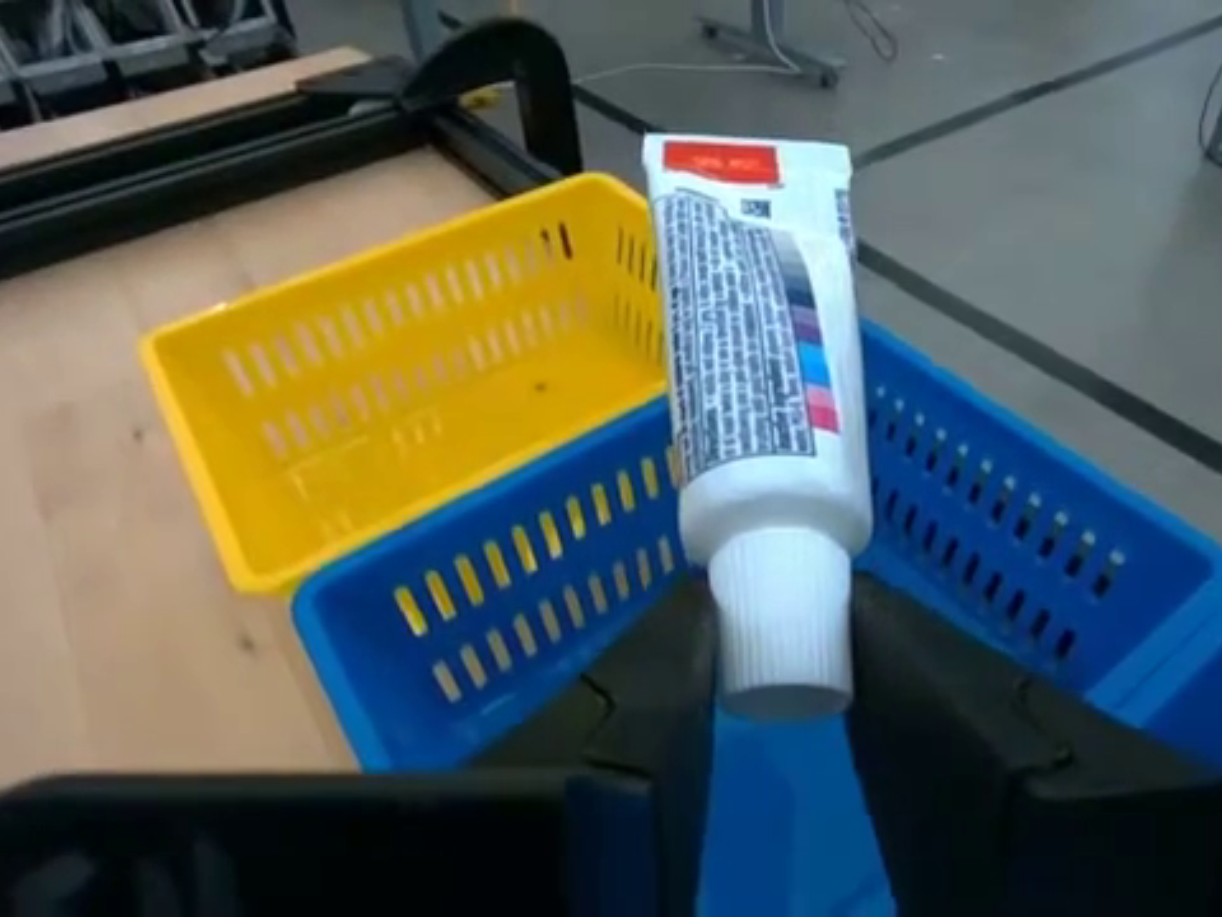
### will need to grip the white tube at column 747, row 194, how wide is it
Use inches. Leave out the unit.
1.0

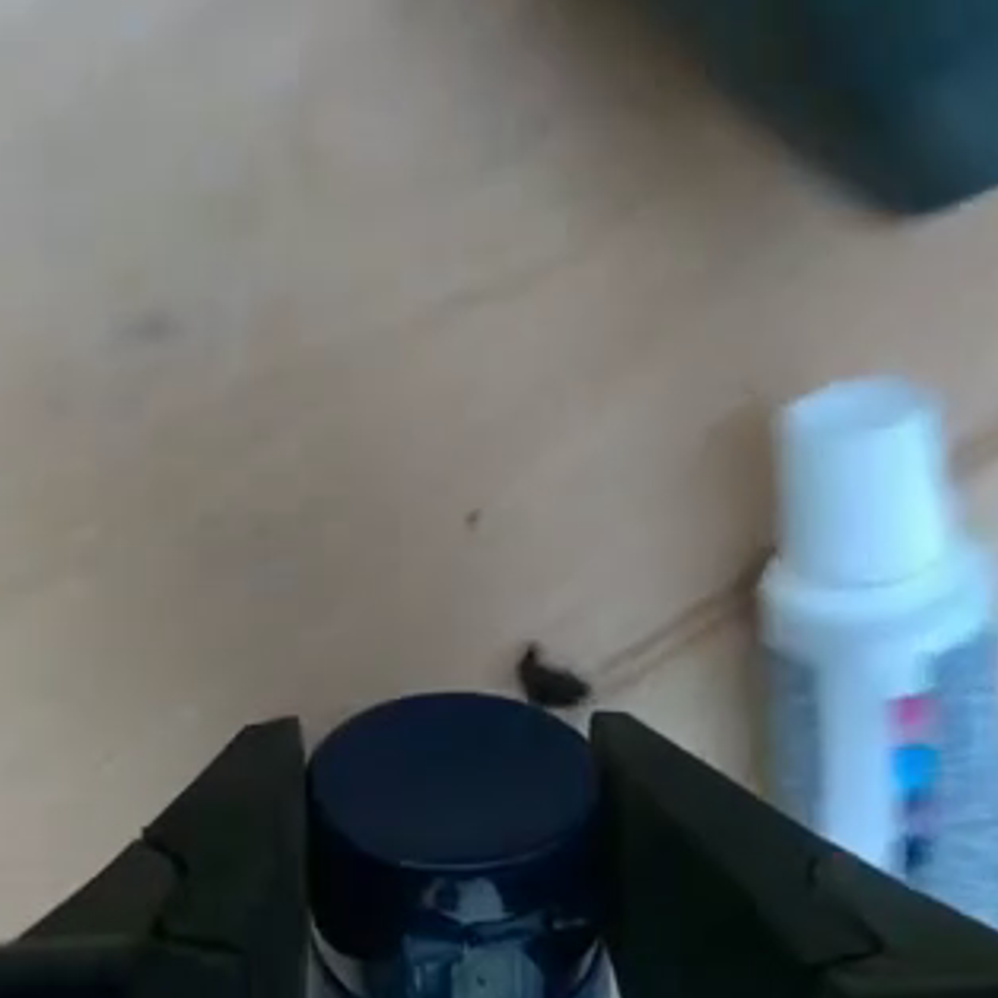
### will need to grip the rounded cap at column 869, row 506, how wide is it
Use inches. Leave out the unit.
0.7

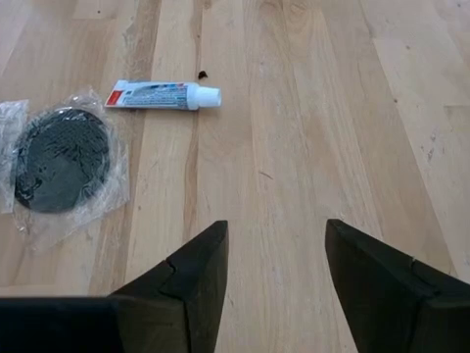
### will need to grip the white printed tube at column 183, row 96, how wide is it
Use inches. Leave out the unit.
0.9

